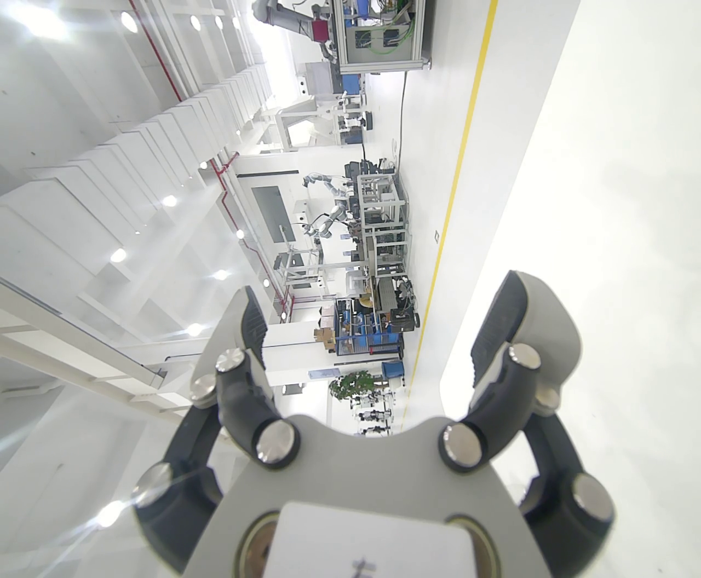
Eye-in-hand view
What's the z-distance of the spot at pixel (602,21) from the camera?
That's 7.7in.
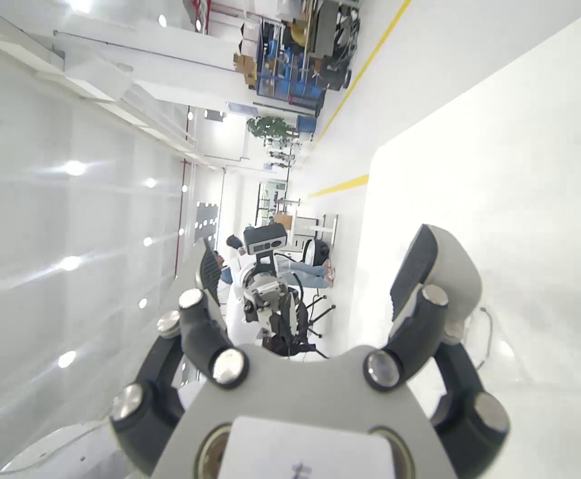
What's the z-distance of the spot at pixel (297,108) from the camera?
That's 203.1in.
